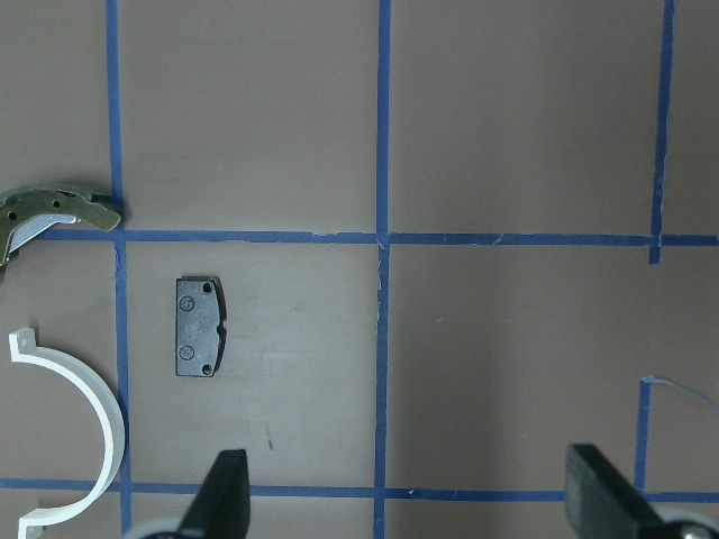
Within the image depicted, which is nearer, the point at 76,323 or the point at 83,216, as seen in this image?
the point at 83,216

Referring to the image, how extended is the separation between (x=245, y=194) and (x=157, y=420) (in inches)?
8.94

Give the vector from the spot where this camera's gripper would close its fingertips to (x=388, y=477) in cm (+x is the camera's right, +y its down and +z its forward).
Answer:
(1.2, 13.6, 32.8)

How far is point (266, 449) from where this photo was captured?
0.489 m

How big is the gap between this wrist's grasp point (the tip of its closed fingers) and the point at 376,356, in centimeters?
31.9

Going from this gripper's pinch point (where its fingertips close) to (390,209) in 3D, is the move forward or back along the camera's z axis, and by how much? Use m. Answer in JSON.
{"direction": "forward", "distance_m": 0.306}

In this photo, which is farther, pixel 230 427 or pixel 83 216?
pixel 230 427

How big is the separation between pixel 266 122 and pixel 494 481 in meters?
0.389

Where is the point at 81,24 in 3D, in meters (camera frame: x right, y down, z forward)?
(-0.248, -0.219, 0.458)

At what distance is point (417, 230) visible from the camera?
18.40 inches

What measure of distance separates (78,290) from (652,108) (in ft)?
1.770

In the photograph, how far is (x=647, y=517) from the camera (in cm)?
11.0

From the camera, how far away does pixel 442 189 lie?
46.4 centimetres

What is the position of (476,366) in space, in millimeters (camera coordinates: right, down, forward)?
(105, 87, 477)

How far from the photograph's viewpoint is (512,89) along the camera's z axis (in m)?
0.455

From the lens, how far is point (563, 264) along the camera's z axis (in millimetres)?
467

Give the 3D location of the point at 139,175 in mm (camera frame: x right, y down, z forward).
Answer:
(-200, -86, 469)

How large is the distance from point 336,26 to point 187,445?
0.405 m

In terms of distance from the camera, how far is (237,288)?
476 millimetres

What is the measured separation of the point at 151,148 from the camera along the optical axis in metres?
0.466

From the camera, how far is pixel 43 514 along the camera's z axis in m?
0.485

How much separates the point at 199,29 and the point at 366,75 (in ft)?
0.499

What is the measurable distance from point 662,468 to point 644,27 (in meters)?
0.397

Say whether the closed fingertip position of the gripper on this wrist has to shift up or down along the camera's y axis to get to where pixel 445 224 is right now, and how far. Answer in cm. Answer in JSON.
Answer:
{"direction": "up", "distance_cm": 10.0}
